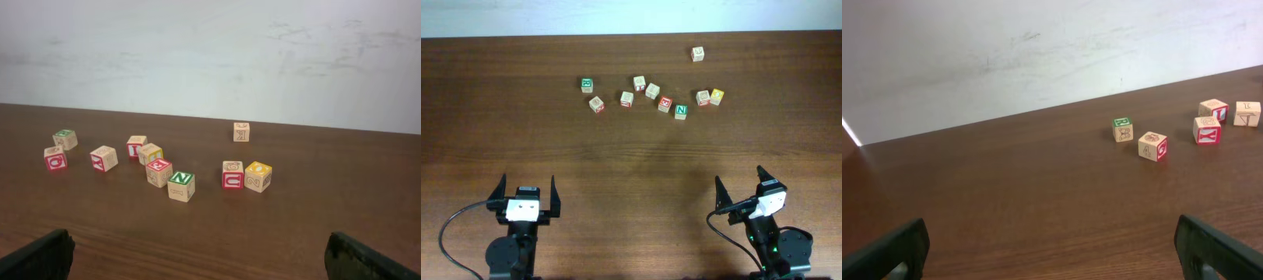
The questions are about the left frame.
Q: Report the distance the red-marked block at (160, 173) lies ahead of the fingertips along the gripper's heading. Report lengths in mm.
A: Looks like 273 millimetres.
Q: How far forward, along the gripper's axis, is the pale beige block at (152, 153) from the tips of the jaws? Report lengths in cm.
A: Close to 32.7 centimetres.
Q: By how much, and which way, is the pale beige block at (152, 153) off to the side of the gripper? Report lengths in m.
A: Around 0.078 metres left.
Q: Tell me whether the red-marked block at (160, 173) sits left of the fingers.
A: yep
